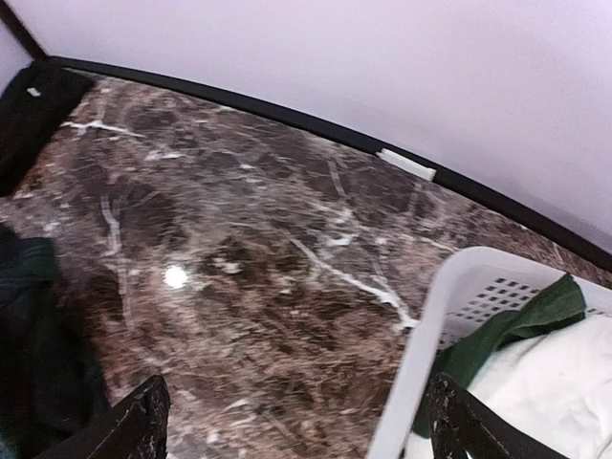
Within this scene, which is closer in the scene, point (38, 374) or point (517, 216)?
point (38, 374)

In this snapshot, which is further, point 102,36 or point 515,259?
point 102,36

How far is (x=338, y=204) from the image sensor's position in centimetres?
32.2

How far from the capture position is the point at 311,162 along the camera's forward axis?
1.117 ft

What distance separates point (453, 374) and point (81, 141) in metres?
0.512

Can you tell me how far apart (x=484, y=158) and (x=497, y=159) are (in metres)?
0.015

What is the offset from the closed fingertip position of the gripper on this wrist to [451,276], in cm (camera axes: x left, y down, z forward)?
(-9.5, -2.3, 9.2)

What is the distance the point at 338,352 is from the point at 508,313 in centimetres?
15.0

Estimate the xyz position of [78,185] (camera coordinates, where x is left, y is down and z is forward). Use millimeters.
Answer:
(287, -59, 362)

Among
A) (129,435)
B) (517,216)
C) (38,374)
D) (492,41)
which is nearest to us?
(129,435)

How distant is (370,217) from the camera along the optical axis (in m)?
0.315

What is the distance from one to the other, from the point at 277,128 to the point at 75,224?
27.5 centimetres

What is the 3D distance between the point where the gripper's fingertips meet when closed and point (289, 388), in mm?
194

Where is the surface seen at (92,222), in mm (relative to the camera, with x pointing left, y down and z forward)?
(246, -9, 340)

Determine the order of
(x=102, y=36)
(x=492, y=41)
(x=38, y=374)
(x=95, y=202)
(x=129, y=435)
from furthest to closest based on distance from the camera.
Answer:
(x=102, y=36) > (x=95, y=202) > (x=38, y=374) > (x=492, y=41) > (x=129, y=435)

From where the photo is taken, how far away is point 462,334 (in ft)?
0.893

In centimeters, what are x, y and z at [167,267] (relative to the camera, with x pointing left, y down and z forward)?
(13.1, 3.8, 31.3)

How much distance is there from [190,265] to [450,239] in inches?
10.19

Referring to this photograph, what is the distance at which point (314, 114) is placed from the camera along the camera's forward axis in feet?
1.217

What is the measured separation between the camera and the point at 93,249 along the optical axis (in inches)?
12.92

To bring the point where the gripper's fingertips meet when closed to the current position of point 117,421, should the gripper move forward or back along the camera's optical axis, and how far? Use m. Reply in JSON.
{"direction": "back", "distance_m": 0.030}

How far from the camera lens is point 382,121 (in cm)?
32.9

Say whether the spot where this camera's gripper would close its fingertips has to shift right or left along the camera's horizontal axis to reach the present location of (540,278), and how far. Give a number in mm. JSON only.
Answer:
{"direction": "right", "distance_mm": 165}

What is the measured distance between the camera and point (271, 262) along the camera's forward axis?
0.307m

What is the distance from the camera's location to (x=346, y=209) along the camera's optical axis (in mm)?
319

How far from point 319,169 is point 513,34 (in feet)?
0.738

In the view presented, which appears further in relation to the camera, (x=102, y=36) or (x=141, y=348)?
(x=102, y=36)
